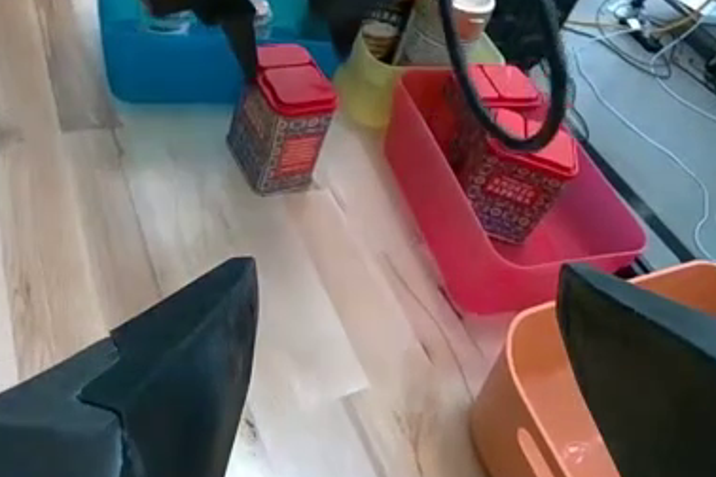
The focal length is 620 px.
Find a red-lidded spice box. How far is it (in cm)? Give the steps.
Location: (290, 101)
Edge pixels: (257, 190), (305, 52)
Size in the image = √((305 - 257)² + (190 - 52)²) = 146 px
True size ≈ 9.7 cm
Depth = focal length · true size / size in the image = 620 · 9.7 / 146 = 41.2 cm
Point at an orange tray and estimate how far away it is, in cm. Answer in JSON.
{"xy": [538, 441], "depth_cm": 27.9}
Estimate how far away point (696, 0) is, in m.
3.168
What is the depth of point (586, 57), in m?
2.713
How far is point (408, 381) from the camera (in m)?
0.356
